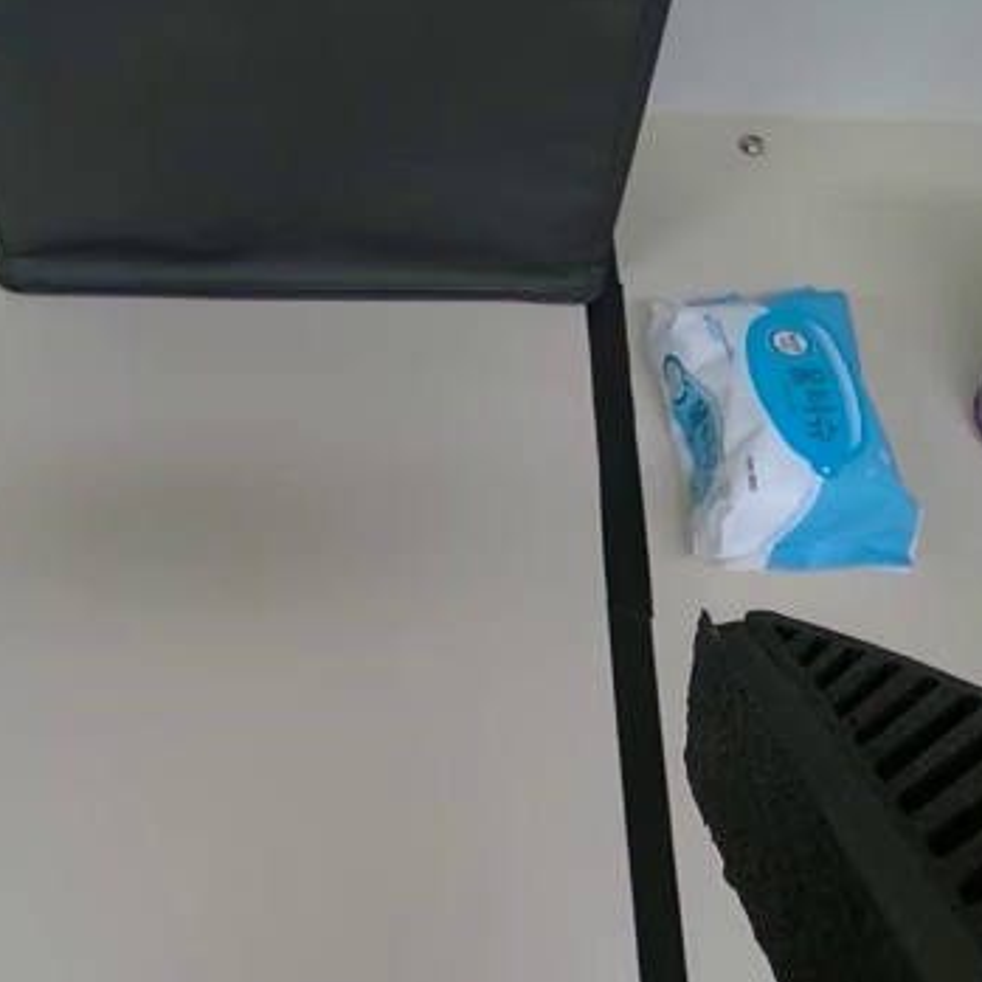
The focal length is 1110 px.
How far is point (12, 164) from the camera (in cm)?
47.0
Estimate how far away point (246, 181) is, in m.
0.478
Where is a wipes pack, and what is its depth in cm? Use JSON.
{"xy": [786, 457], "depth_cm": 43.9}
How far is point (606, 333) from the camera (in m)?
0.532
